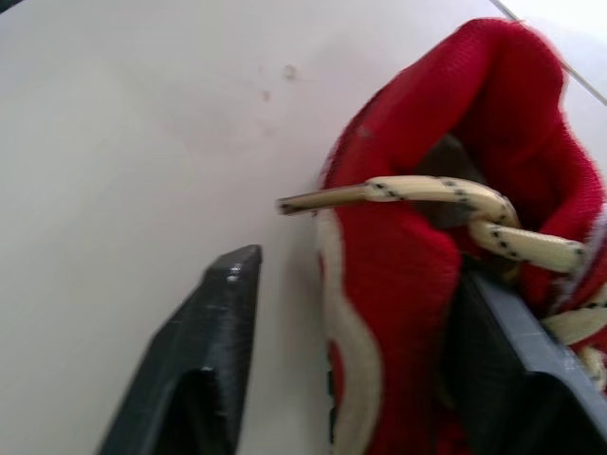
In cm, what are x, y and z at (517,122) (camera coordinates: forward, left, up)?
(8.1, -4.6, 2.3)

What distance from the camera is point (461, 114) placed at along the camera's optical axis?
7.9 cm

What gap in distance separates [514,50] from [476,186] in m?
0.035

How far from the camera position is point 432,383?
0.238 ft

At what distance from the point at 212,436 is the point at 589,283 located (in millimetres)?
72

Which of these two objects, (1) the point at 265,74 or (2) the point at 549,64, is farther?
(1) the point at 265,74

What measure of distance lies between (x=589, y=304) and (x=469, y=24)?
0.064 metres

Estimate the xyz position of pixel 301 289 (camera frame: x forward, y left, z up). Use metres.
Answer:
(0.100, 0.001, -0.017)

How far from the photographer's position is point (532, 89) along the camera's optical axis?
0.271 feet

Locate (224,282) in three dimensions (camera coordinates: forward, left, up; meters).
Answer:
(0.073, 0.016, -0.011)

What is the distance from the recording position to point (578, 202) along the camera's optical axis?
0.073 meters

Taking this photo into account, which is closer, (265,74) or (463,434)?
(463,434)

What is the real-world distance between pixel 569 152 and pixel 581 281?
0.094ft

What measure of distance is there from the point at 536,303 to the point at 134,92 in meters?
0.123

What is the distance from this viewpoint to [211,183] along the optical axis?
0.362 ft

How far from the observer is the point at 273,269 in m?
0.101

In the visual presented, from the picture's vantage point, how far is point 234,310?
0.230 ft

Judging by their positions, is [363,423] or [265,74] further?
[265,74]

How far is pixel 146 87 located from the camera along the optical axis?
118 millimetres

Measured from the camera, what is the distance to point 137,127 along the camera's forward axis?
114 mm

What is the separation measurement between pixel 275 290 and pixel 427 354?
0.137ft
